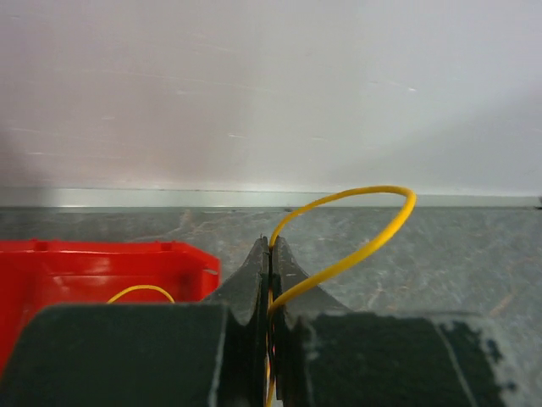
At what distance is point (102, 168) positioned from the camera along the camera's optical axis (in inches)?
13.03

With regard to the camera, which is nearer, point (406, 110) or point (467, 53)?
point (467, 53)

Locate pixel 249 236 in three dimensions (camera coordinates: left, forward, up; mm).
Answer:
(32, 395, -38)

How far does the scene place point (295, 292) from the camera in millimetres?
86

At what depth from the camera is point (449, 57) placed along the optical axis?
0.263 meters

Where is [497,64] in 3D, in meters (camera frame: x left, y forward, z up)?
(-0.188, 0.279, 0.119)

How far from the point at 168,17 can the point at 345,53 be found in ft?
0.408

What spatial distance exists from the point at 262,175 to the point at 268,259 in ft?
0.940

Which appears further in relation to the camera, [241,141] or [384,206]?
[384,206]

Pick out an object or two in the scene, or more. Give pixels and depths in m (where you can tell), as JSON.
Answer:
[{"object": "single yellow cable", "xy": [373, 190]}, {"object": "red bin", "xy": [85, 263], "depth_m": 0.277}]

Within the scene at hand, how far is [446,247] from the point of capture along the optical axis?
20.20 inches

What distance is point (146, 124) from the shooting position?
281 mm

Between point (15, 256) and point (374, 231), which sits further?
point (374, 231)

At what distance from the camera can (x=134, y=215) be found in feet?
1.157

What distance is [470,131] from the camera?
1.253 ft

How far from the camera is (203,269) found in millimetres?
315

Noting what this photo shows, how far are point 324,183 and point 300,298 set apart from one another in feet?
1.241

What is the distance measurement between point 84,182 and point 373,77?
30.5 centimetres
